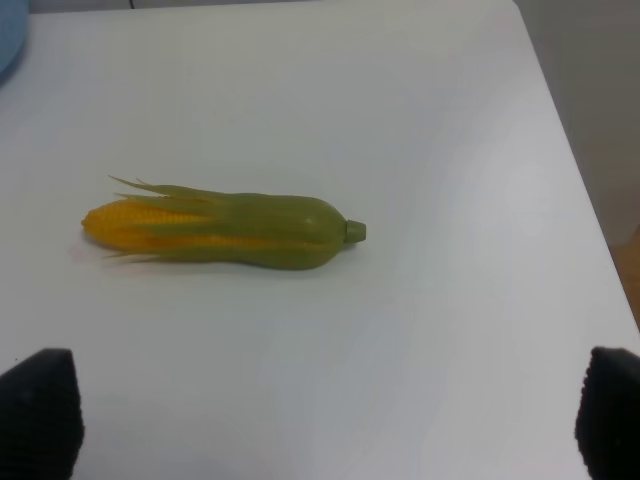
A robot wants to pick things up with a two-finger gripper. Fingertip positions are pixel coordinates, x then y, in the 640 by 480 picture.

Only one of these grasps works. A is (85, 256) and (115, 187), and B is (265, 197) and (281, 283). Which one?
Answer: B

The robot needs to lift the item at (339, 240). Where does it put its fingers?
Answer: [[189, 282], [224, 191]]

